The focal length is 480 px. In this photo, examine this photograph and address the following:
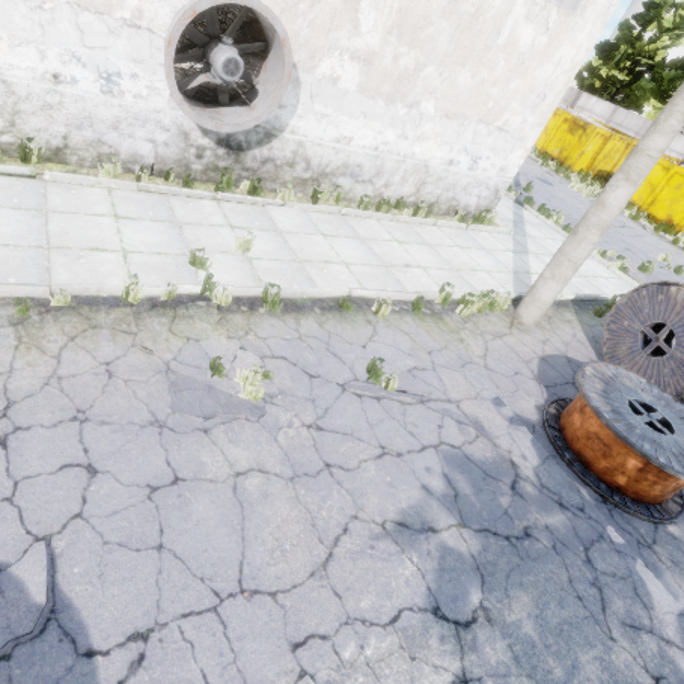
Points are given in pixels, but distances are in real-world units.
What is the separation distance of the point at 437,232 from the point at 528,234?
427 cm

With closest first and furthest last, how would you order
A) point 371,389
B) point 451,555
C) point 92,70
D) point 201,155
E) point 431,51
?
point 451,555, point 371,389, point 92,70, point 201,155, point 431,51

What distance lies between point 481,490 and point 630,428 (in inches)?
88.5

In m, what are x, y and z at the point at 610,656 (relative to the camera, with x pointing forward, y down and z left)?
(5.14, 2.92, -2.51)

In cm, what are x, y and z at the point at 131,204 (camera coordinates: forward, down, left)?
(787, -240, 365)

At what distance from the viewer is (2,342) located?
16.1 feet

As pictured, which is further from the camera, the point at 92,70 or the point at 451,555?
the point at 92,70

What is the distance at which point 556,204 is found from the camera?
64.3 ft

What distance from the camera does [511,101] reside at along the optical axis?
11.7 metres

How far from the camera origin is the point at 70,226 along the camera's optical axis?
677 centimetres

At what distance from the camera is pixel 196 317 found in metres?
6.32

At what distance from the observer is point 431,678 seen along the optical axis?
4300 mm

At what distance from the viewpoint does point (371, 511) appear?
524 centimetres

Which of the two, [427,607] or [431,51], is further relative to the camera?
[431,51]

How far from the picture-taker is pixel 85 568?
379 cm

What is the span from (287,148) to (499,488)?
7.50 meters

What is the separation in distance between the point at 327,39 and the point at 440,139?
13.2 ft

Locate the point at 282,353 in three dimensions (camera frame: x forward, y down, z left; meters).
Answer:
(6.51, 0.12, 0.82)

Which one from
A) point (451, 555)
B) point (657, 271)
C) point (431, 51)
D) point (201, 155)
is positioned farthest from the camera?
point (657, 271)

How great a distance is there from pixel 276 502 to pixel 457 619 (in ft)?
6.28

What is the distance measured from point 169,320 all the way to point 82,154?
4337mm

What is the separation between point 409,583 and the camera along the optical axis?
15.8 ft

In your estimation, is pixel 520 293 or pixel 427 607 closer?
pixel 427 607
